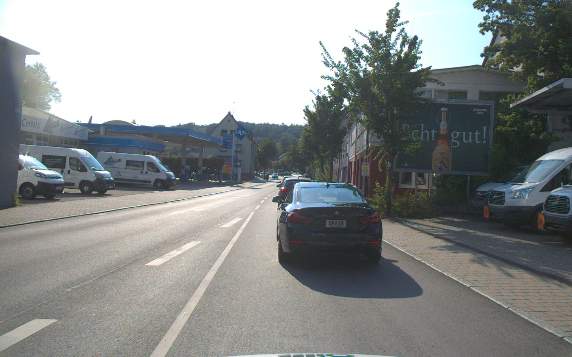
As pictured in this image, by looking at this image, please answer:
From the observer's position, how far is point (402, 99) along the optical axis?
51.7 ft

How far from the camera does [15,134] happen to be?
57.1 ft

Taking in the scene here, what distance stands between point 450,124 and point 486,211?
5.41 meters

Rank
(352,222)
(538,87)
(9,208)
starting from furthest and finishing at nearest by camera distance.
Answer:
(538,87)
(9,208)
(352,222)

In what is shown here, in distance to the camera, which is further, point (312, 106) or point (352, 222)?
point (312, 106)

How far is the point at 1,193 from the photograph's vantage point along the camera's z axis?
1682 cm

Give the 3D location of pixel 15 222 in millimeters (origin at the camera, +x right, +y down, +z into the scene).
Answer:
(-7688, 1254, 13410)

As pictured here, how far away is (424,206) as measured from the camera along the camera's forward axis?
60.1 feet

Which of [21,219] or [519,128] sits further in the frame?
[519,128]

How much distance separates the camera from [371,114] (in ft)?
55.3

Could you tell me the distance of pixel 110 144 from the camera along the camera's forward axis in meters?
40.0

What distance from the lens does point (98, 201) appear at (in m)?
22.1

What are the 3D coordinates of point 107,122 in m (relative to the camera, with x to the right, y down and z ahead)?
(-19.04, -5.28, 50.17)

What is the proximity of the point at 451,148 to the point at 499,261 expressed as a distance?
10996 millimetres

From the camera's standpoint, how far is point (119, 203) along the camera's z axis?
22164 mm

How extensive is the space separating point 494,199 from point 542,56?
6.80m

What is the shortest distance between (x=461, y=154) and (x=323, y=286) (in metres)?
13.7

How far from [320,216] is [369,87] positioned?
978 centimetres

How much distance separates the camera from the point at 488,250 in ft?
33.0

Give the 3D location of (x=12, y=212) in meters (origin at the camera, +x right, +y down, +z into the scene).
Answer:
(-9.22, 1.16, 15.93)

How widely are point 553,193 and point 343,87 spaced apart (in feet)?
29.5

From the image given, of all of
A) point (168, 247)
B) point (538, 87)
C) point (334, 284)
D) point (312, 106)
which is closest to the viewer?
point (334, 284)

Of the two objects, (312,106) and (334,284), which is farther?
(312,106)
